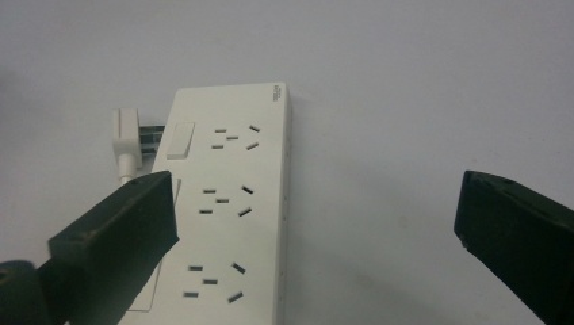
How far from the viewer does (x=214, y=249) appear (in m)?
0.156

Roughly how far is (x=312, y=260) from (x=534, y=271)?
11.6 cm

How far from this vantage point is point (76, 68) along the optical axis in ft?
0.953

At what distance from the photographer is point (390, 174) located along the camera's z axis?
0.633 ft

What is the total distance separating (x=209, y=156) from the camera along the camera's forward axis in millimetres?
187

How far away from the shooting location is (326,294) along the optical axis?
0.529 feet

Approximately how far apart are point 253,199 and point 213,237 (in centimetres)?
3.0

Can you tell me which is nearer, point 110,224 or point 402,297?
point 110,224

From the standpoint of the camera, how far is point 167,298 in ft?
0.478

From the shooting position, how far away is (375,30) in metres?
0.265

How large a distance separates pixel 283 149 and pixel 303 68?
0.100m

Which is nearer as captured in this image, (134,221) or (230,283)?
(134,221)

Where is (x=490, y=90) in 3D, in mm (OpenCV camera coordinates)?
(152, -54, 217)

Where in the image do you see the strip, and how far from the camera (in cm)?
(226, 209), 16.7 cm

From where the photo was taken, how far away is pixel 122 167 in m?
0.192

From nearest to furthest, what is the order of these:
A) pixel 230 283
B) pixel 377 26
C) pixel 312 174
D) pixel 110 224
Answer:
pixel 110 224
pixel 230 283
pixel 312 174
pixel 377 26

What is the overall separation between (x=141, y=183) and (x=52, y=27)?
1.236 feet

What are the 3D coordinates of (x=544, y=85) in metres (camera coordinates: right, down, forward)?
(0.189, -0.056, 0.213)
